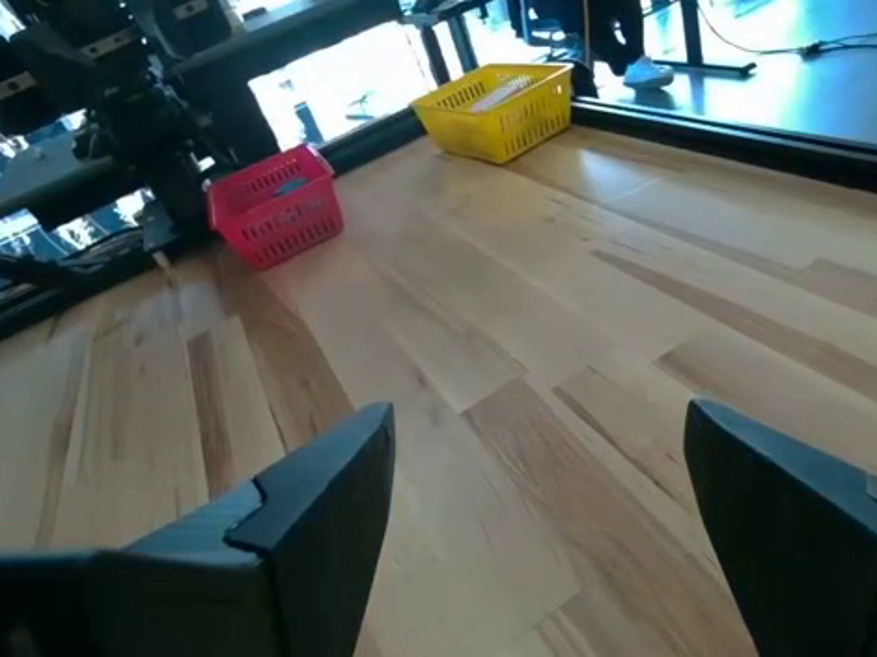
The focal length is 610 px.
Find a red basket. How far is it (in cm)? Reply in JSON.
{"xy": [273, 221], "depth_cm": 52.8}
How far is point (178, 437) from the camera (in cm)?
37.1
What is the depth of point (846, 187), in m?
0.376
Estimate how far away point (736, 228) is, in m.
0.372
